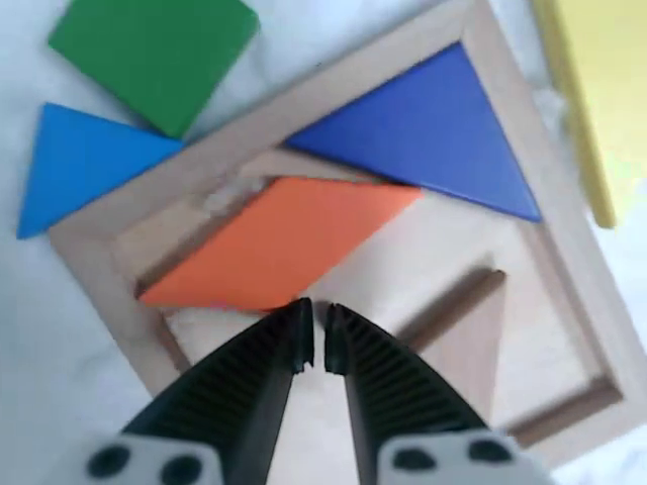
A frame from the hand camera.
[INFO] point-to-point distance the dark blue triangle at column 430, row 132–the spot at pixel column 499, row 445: 6.9 centimeters
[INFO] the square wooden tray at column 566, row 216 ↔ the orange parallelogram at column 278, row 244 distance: 7.3 centimeters
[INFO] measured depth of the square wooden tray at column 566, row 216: 11.7 centimeters
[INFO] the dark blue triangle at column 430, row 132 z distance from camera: 11.1 centimeters
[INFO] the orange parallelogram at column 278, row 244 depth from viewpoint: 11.6 centimeters
